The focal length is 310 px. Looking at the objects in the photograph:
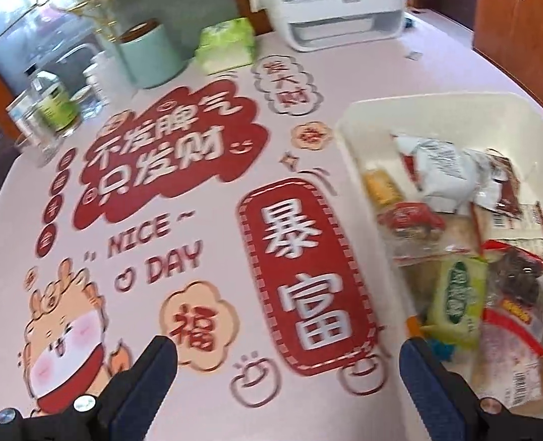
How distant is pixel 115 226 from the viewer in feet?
1.242

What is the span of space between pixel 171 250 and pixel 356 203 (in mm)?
208

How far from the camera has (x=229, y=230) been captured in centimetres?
33.2

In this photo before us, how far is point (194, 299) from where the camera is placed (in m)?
0.294

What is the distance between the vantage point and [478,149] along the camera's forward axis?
315 mm

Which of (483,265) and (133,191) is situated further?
(133,191)

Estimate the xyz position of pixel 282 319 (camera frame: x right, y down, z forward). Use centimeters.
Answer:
(0.9, 8.8, 26.5)

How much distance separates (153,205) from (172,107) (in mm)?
230

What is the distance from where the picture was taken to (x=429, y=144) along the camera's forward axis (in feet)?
0.882

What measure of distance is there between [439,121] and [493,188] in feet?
0.319

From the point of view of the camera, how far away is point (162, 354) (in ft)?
0.319

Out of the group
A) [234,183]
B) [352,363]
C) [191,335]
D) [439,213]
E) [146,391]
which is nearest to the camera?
[146,391]

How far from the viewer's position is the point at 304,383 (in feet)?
0.752

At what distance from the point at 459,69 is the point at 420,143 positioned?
31.6cm

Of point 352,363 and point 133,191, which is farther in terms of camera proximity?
point 133,191

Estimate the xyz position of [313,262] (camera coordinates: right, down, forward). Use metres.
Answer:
(0.040, 0.039, 0.290)

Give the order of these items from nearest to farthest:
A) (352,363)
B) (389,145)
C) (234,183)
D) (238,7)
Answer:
(352,363) < (389,145) < (234,183) < (238,7)

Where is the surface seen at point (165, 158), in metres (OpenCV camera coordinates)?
(-0.155, -0.094, 0.430)

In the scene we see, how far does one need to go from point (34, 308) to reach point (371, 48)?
2.341 ft

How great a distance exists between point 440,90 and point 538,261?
326 millimetres

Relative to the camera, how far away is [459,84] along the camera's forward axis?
407 millimetres

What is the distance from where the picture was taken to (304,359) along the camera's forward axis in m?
0.241

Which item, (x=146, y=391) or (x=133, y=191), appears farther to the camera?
(x=133, y=191)
